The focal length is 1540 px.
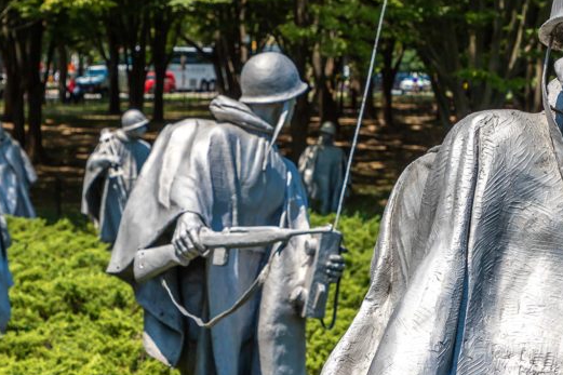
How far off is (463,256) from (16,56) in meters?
30.8

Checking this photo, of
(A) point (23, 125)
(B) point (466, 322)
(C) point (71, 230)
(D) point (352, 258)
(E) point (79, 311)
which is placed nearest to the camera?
(B) point (466, 322)

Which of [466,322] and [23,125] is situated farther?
[23,125]

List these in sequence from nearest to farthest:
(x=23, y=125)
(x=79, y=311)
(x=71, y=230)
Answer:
1. (x=79, y=311)
2. (x=71, y=230)
3. (x=23, y=125)

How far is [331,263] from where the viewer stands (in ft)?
26.3

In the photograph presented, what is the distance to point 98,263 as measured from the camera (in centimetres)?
1634

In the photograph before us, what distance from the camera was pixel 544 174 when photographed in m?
3.08

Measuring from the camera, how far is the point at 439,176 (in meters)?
3.10

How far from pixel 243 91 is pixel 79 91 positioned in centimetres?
5670

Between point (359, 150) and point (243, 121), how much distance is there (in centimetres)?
2906

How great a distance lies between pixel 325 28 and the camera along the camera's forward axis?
2370 centimetres

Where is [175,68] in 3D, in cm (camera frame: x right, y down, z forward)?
(-514, -577, 7499)

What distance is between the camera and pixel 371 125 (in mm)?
45404

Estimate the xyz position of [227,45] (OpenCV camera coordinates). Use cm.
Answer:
(-120, -314, 3425)

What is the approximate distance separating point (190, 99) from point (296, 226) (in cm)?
5373

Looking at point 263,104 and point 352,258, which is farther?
point 352,258

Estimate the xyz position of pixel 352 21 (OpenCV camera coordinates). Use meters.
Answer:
(1.04, -2.44, 22.52)

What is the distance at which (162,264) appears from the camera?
8.33m

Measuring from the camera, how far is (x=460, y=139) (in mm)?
3084

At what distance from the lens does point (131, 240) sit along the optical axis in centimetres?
850

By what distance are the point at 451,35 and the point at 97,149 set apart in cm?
541

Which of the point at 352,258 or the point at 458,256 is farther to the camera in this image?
the point at 352,258

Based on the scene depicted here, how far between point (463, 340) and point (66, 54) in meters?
55.7
